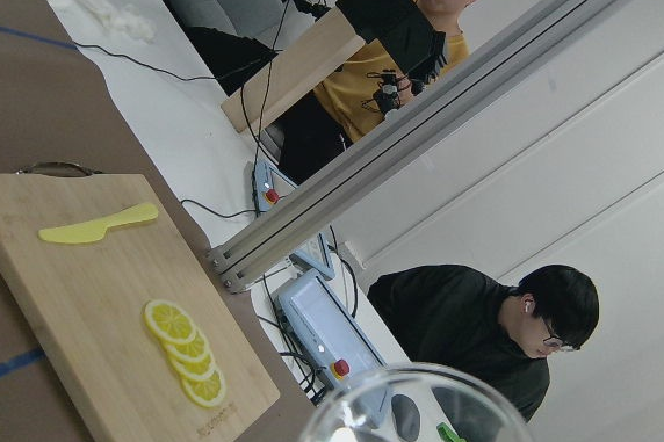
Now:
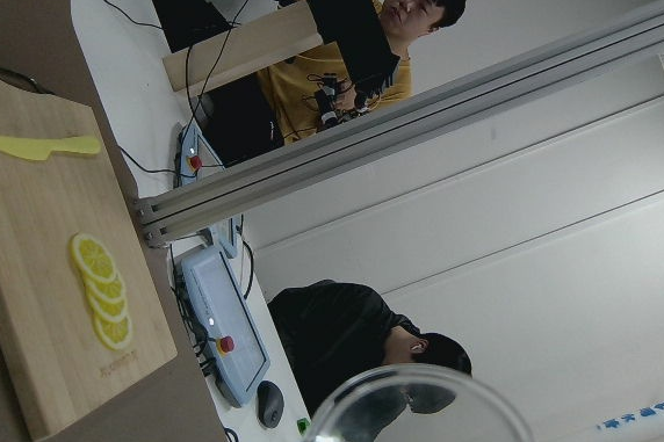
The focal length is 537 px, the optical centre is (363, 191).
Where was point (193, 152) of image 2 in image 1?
[268, 186]
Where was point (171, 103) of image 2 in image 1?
[238, 145]
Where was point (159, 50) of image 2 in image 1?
[215, 98]
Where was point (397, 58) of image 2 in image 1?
[443, 35]
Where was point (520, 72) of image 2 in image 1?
[562, 7]
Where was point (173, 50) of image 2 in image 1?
[228, 94]
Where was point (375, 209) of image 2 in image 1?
[472, 191]
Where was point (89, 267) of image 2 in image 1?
[166, 332]
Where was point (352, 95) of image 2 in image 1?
[408, 86]
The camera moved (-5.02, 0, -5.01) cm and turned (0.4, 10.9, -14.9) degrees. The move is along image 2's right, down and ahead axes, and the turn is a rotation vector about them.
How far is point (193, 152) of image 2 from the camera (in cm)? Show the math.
Match in image 1: (268, 186)
Lens distortion: small
With the camera's turn undone = (268, 186) rotated by (-0.4, -10.9, 14.9) degrees = (163, 150)
Shift in x = 163 - 193 = -30 px
Pixels from centre = 163 - 363 = -200 px
Depth = (focal length · move right - pixels from centre · move ahead) / shift = (537 · (-5.02) - (-200) · (-5.01)) / (-30) = (-2695.74 - 1002) / (-30) = -3697.74 / (-30) = 123.3 cm
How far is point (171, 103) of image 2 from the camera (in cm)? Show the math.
Match in image 1: (238, 145)
Lens distortion: small
With the camera's turn undone = (238, 145) rotated by (-0.4, -10.9, 14.9) degrees = (142, 100)
Shift in x = 142 - 171 = -29 px
Pixels from centre = 142 - 363 = -221 px
Depth = (focal length · move right - pixels from centre · move ahead) / shift = (537 · (-5.02) - (-221) · (-5.01)) / (-29) = (-2695.74 - 1107.21) / (-29) = -3802.95 / (-29) = 131.1 cm
